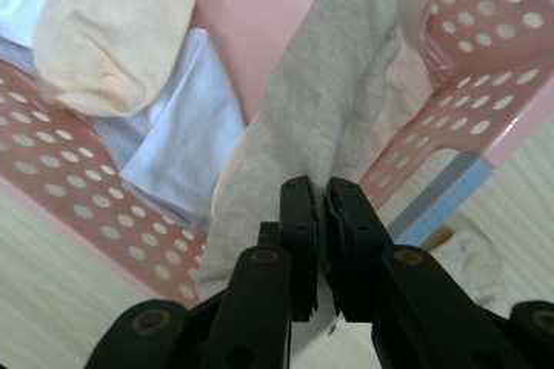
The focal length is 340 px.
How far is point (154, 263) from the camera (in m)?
0.16
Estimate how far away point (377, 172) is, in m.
0.21
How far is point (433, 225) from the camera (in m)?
0.15
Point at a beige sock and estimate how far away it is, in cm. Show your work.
Position in the image: (106, 42)
Endpoints: (34, 58), (174, 58)
Size in pixels = 174 - 34 = 140 px
Actual size ~ 7.8 cm
Distance = focal length * actual size / size in pixels = 340 * 7.8 / 140 = 18.9 cm
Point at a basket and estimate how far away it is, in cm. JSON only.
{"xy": [510, 46], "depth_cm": 16.6}
